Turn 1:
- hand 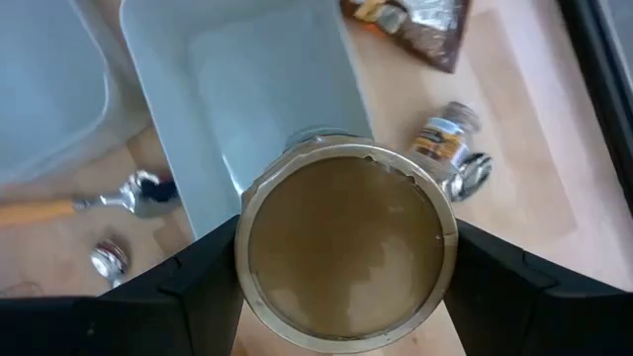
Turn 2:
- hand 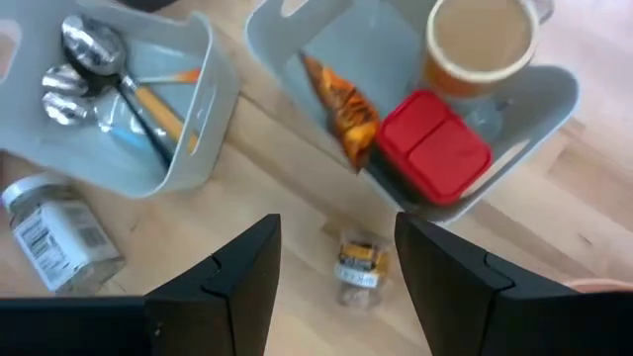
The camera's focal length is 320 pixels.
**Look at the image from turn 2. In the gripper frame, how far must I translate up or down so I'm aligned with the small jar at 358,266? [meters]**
down: 0.091

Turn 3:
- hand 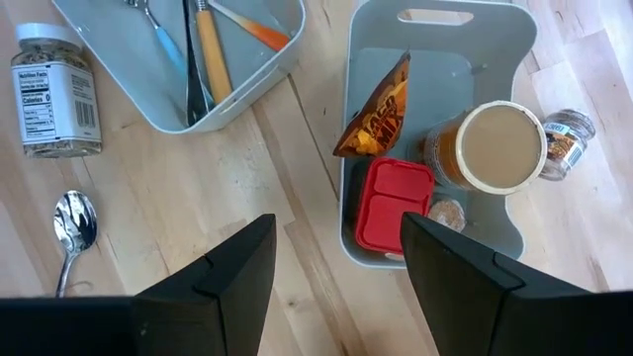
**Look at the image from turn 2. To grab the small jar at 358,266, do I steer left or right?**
right

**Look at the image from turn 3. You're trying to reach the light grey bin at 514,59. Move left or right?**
right

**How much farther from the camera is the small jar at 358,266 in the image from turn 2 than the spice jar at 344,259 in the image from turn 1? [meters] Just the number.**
0.155

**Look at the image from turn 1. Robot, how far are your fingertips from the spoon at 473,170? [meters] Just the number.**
0.213

